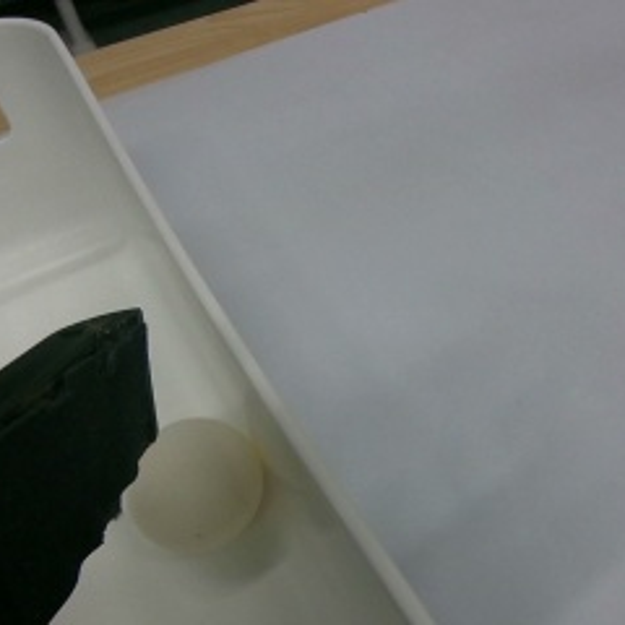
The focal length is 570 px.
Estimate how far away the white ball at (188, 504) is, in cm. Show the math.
Physical size ≈ 3.9 cm
Edge pixels: (167, 548), (228, 427)
Size in pixels = √((228 − 167)² + (548 − 427)²) = 136 px
Distance = focal length × physical size / size in pixels = 570 × 3.9 / 136 = 16.3 cm
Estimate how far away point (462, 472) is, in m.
0.202
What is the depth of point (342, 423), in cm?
21.2
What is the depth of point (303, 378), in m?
0.223
